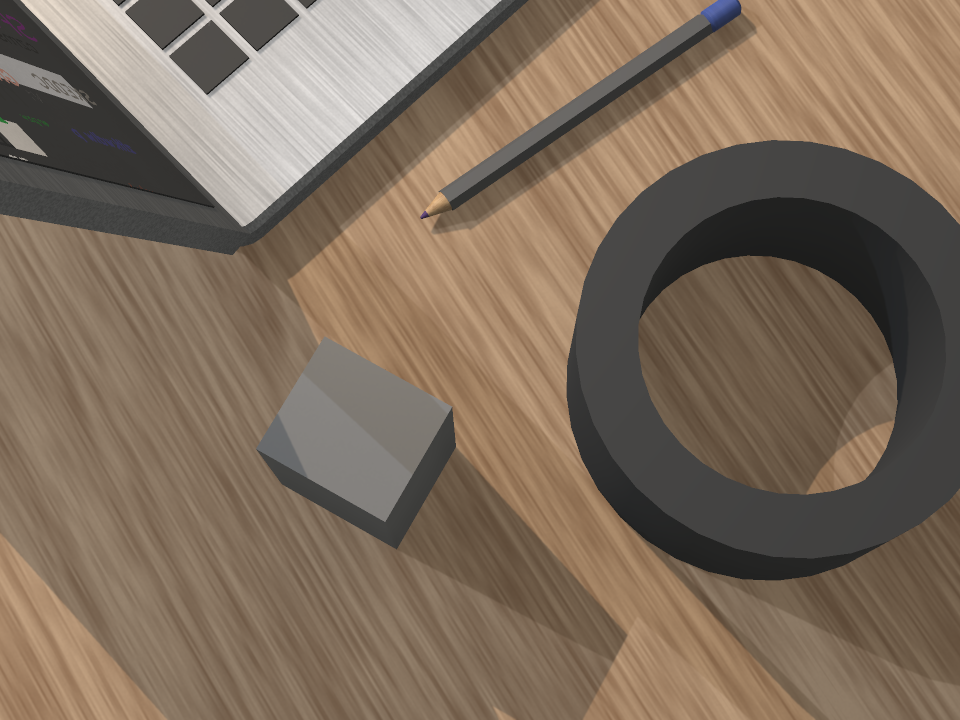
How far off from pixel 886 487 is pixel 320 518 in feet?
0.490

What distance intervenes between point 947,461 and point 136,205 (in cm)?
20.4

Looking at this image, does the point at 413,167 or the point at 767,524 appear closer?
the point at 767,524

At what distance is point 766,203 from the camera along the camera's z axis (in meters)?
0.407

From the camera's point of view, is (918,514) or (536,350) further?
(536,350)

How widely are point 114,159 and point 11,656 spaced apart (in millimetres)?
136

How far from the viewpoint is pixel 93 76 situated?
44.9 centimetres

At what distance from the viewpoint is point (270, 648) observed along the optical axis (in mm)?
424

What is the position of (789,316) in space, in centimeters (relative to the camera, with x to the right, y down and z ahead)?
(8.6, -1.2, 44.6)

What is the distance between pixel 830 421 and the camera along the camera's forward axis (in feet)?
1.438

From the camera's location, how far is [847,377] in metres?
0.441

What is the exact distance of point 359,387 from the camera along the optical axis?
0.389 meters

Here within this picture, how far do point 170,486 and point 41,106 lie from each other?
0.111m

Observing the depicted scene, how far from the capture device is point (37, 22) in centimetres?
45.0

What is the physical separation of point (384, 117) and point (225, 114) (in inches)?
1.75

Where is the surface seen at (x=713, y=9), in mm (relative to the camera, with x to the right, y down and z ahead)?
(67, -101, 461)

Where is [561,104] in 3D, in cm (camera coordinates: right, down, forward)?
(2.4, -7.4, 46.2)

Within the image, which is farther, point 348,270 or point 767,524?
point 348,270

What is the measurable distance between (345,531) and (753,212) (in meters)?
0.138

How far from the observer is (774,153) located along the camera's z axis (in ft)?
1.333

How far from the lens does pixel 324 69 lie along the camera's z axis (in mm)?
451
